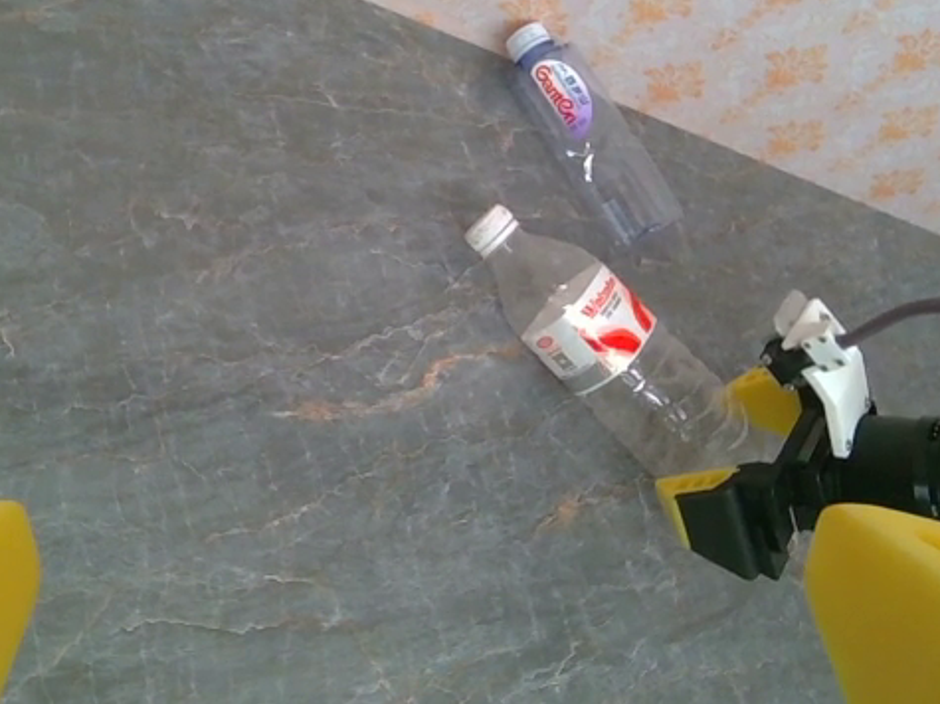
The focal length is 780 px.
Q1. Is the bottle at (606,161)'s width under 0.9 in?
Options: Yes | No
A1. No

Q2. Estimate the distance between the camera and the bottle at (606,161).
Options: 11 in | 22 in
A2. 22 in

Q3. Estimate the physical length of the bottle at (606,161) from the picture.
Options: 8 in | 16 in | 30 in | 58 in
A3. 8 in

